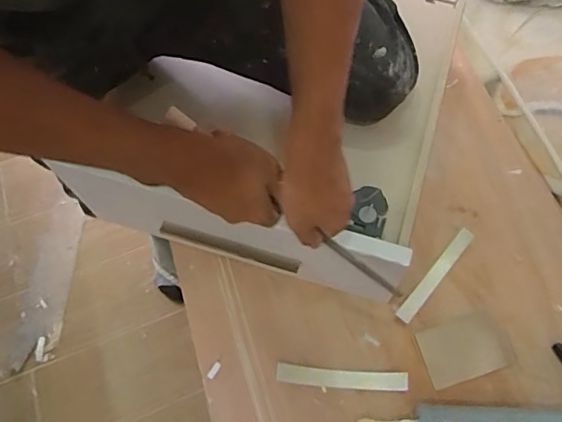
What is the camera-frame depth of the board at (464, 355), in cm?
69.0
